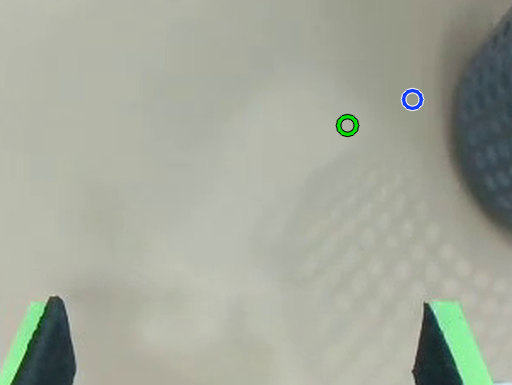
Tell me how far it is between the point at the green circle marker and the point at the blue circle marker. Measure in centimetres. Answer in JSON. {"value_cm": 6.5}
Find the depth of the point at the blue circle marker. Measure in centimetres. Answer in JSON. {"value_cm": 50.6}
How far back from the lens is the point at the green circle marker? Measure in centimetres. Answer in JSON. {"value_cm": 49.0}
